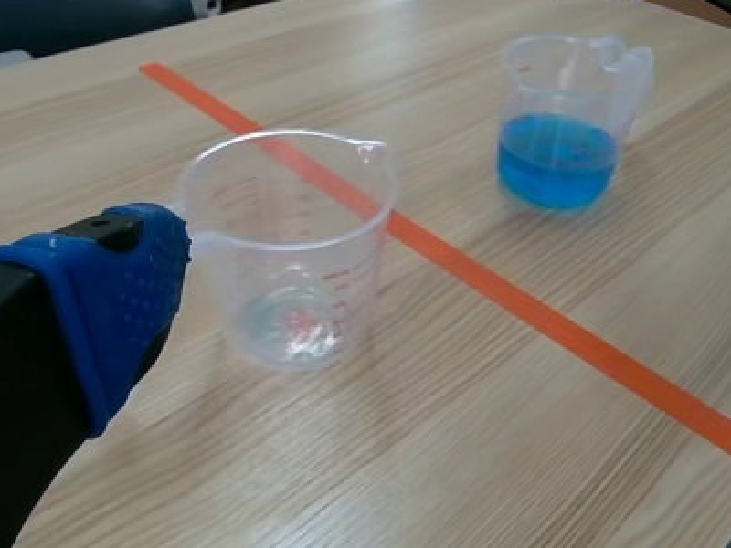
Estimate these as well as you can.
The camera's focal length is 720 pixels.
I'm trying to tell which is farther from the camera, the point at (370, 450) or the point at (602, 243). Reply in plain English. Probably the point at (602, 243).
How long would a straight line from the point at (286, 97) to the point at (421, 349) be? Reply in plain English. Around 28.6 centimetres.
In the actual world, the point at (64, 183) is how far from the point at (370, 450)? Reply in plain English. 27.4 centimetres
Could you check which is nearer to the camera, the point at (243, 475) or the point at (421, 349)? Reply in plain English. The point at (243, 475) is closer.
